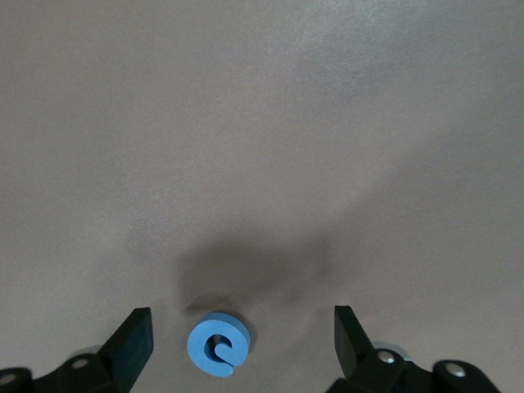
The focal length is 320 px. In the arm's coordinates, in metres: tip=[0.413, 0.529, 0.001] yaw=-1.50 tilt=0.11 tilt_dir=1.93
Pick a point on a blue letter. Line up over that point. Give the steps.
Blue letter: pixel (219, 344)
Spot straight below the gripper: (245, 306)
Offset right in the image ≈ -0.012 m
Offset up in the image ≈ -0.015 m
Image right, in the arm's axes = (cos(yaw), sin(yaw)) = (cos(-1.50), sin(-1.50)) = (0.071, -0.997)
Image up, in the arm's axes = (-sin(yaw), cos(yaw)) = (0.997, 0.071)
Move = offset right × image right + offset up × image up = -0.012 × (0.071, -0.997) + (-0.015) × (0.997, 0.071) = (-0.016, 0.011) m
Goal = tip + move = (0.413, 0.529) + (-0.016, 0.011) = (0.397, 0.540) m
Distance to move = √((-0.016)² + 0.011²) = 0.019 m
Lined up to begin with (within 0.02 m)? 0.019 < 0.02, so yes
